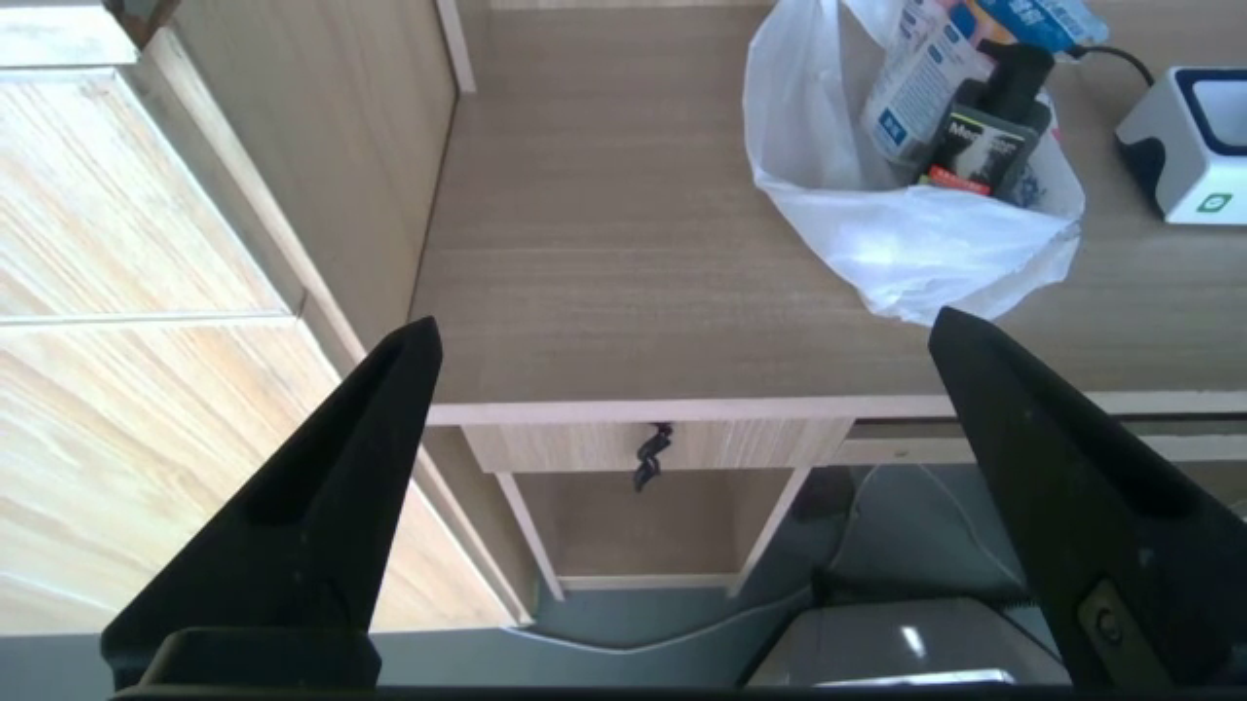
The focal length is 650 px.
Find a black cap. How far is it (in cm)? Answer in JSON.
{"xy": [1023, 61], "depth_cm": 39.4}
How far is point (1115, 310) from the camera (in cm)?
45.4
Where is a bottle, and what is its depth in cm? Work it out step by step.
Pixel: (998, 119)
Edges: (952, 101), (1037, 144)
Size in the image = √((1037 − 952)² + (144 − 101)²) = 95 px
True size ≈ 6.0 cm
Distance = focal length × true size / size in the image = 650 × 6.0 / 95 = 41.1 cm
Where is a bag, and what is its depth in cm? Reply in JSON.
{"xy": [932, 246], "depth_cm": 40.4}
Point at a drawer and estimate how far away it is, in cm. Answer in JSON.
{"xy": [760, 441], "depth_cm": 49.7}
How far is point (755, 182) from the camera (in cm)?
52.4
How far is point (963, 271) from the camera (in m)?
0.409
